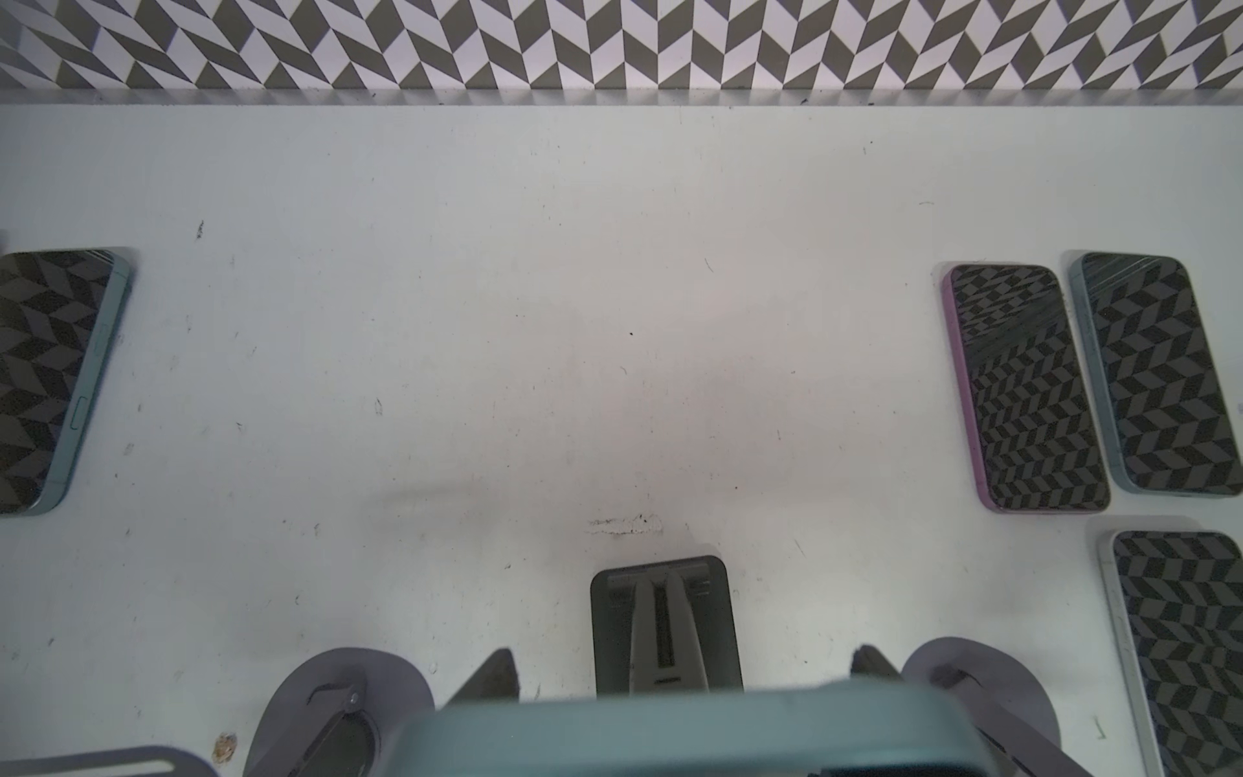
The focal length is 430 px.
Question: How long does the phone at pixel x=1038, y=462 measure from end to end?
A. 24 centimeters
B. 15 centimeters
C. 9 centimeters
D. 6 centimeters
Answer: B

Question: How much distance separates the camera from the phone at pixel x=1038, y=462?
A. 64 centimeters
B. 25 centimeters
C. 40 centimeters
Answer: B

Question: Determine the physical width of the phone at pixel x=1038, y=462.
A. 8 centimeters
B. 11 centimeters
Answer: A

